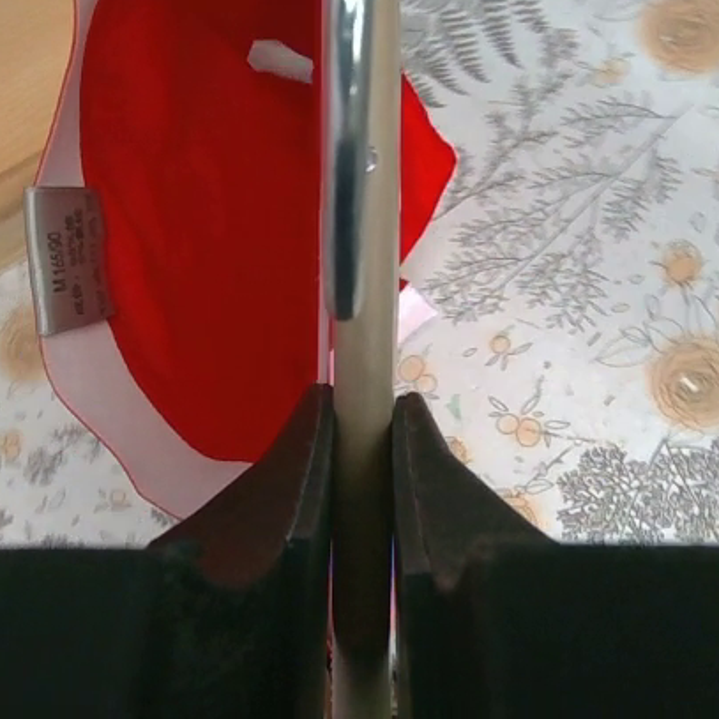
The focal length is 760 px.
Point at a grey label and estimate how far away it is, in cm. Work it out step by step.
Location: (60, 207)
Edge pixels: (58, 188), (76, 328)
Apparent size = √((76 - 58)² + (328 - 188)²) = 141 px
Actual size ≈ 3.1 cm
Distance = focal length × actual size / apparent size = 760 × 3.1 / 141 = 16.7 cm
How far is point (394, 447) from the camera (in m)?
0.111
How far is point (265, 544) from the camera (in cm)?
7.4
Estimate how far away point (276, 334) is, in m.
0.191
